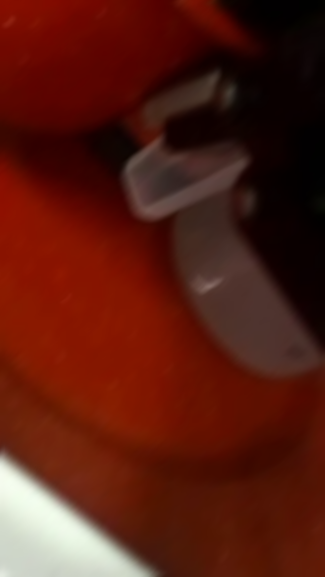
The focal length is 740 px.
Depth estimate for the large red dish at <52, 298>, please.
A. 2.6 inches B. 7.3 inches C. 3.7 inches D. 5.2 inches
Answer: B
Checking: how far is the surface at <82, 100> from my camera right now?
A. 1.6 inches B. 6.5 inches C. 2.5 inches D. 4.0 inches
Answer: B
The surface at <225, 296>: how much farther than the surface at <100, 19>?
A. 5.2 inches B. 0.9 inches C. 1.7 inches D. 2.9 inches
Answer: D
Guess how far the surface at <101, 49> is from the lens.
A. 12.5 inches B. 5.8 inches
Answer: B
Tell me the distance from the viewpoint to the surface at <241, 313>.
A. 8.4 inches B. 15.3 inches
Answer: A
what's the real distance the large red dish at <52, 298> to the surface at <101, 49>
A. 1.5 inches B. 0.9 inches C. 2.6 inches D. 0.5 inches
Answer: C
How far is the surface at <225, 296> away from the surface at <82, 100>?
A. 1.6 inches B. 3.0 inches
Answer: B
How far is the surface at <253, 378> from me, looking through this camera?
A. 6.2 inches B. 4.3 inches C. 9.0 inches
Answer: C
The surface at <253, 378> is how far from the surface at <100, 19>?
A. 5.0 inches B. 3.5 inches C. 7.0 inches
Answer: A
